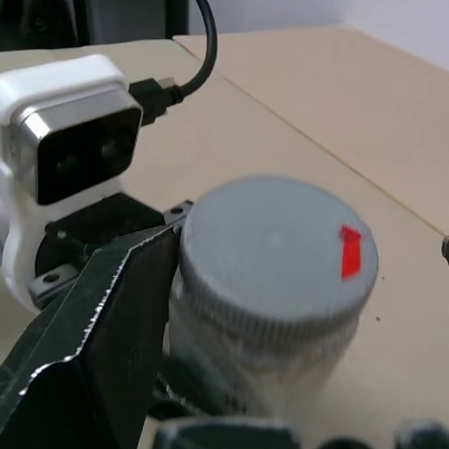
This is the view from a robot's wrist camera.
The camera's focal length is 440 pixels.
distance camera the grey lid
In cm, please.
9.8 cm
Determine the physical width of the grey lid. In cm, please.
4.4 cm
